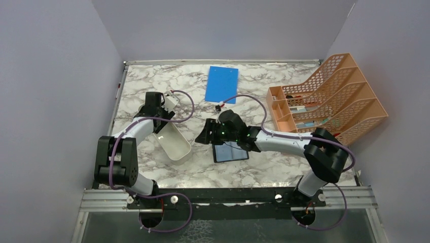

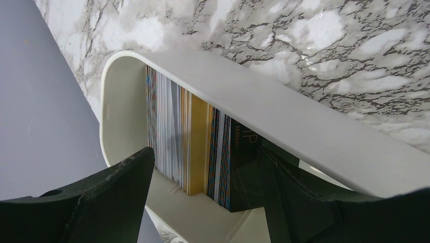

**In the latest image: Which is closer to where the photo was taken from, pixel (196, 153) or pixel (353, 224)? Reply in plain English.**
Pixel (353, 224) is the nearer one.

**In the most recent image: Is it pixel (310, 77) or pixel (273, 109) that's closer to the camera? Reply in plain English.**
Pixel (273, 109).

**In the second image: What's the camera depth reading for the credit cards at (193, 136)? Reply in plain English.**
The camera is 148 millimetres from the credit cards at (193, 136).

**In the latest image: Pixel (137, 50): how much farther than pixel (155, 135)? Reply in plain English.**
My estimate is 57 millimetres.

